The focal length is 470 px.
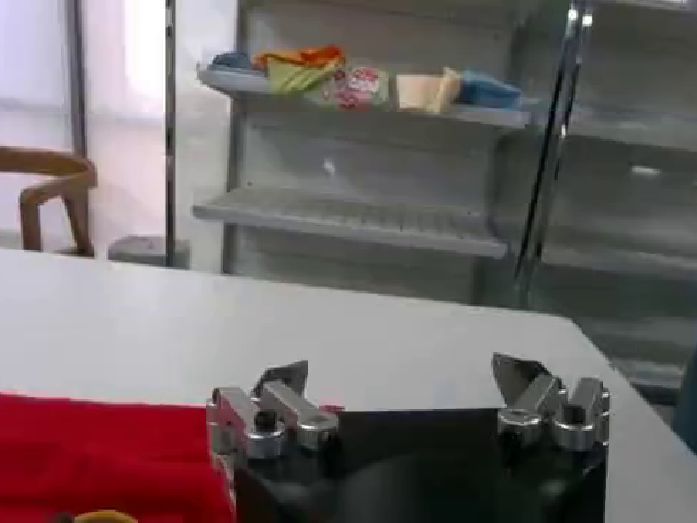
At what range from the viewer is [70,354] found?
43.4 centimetres

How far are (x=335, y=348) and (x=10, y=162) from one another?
1.859 metres

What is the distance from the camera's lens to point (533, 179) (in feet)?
4.306

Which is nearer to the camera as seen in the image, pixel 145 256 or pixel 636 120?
pixel 636 120

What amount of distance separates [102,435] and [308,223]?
3.471 feet

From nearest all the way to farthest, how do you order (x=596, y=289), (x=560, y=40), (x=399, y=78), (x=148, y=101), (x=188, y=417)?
(x=188, y=417)
(x=560, y=40)
(x=399, y=78)
(x=596, y=289)
(x=148, y=101)

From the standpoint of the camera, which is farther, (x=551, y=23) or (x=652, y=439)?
(x=551, y=23)

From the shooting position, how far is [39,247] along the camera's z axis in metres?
1.468

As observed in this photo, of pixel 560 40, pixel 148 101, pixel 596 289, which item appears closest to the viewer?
pixel 560 40

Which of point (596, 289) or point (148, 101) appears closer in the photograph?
point (596, 289)

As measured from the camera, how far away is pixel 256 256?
69.23 inches

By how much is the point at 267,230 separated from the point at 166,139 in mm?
575

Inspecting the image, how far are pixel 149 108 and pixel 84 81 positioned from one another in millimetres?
266

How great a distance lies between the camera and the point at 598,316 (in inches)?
61.90

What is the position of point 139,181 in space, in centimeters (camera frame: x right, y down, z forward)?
(-84.8, -32.7, 201.7)

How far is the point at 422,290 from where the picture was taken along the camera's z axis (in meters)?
1.701

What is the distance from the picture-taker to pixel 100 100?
1.954m

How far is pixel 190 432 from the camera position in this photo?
339 millimetres

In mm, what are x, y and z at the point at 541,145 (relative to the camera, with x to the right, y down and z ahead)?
(500, -298, 1173)

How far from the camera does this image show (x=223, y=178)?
1615mm

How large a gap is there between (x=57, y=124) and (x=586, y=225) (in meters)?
2.060

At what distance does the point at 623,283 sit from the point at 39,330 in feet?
5.437

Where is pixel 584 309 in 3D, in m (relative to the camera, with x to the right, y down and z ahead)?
(0.828, 0.167, 1.571)
